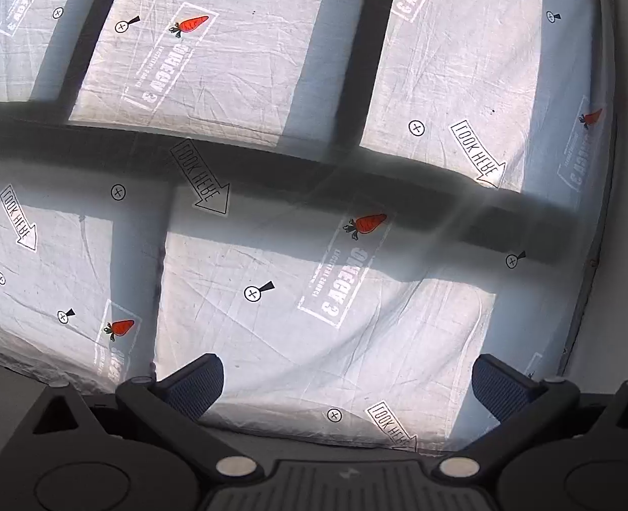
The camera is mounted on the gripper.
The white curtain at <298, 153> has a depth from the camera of 614 mm.
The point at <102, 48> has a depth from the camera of 563 mm.
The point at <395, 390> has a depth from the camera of 716 mm.
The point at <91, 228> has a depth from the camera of 602 mm.
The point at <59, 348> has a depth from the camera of 659 mm.
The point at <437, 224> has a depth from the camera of 638 mm.
